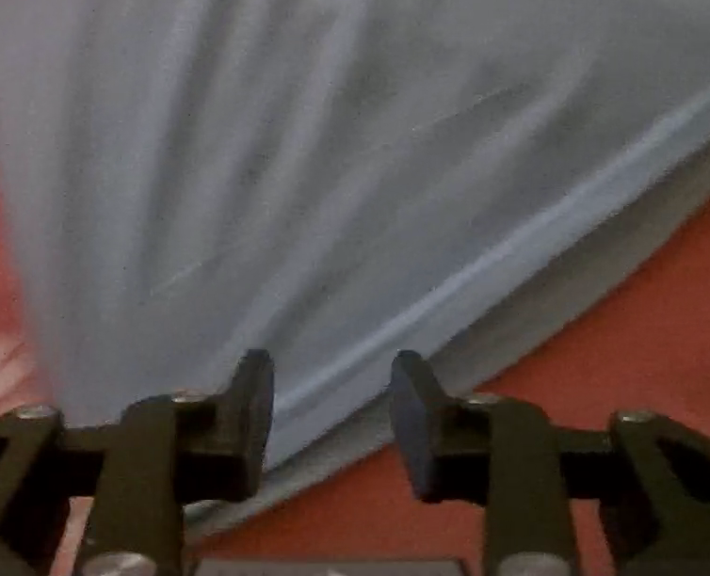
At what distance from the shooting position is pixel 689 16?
0.30 metres

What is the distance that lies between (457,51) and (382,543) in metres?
0.21

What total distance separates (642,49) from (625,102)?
0.04 metres

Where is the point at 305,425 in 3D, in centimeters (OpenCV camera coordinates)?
(-1.6, 4.6, 23.2)

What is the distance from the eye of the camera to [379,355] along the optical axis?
0.24m

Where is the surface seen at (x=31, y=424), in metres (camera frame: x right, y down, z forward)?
(-0.045, 0.020, 0.092)

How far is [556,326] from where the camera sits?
247mm

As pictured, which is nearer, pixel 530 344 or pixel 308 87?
pixel 530 344

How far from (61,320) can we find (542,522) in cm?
22.5

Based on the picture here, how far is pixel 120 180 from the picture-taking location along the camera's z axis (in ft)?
0.92

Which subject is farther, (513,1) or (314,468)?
(513,1)

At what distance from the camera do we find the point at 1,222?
0.905 ft

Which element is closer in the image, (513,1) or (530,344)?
(530,344)

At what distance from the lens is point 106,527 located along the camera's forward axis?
0.07 metres

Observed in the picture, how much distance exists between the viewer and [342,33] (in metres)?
0.30

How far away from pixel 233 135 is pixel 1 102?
12.7 centimetres

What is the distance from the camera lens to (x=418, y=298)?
25.3 cm

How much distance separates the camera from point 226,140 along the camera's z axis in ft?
0.92

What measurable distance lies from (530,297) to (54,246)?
0.19 m

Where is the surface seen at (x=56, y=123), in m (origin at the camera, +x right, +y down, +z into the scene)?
(-0.136, -0.073, 0.297)

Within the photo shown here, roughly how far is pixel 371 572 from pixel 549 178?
231 millimetres
